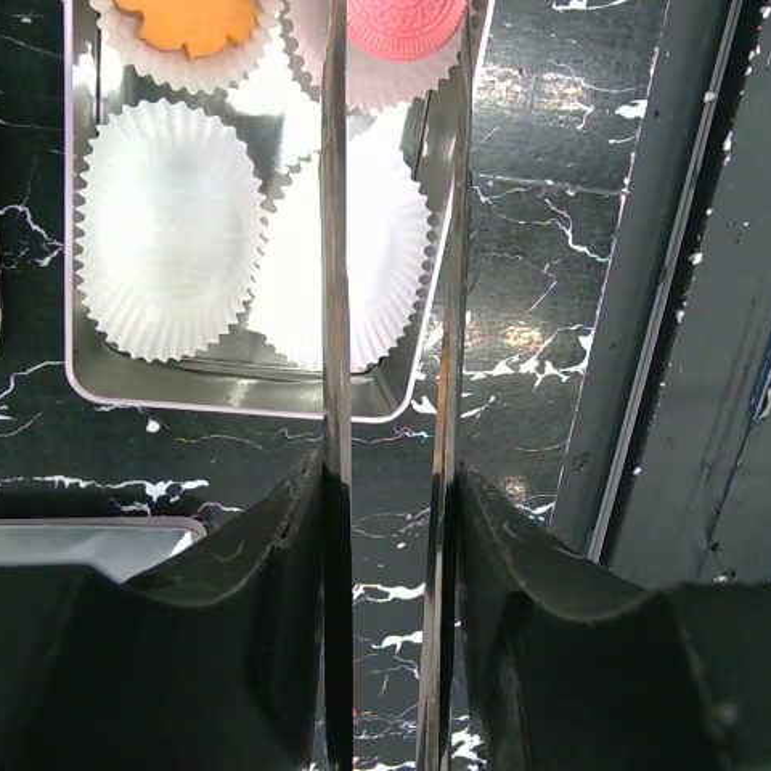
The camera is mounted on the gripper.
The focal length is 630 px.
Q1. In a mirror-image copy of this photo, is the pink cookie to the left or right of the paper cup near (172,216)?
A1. left

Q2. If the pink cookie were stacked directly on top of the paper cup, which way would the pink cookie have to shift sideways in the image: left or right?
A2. left

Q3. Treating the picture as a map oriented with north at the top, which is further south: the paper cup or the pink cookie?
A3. the paper cup

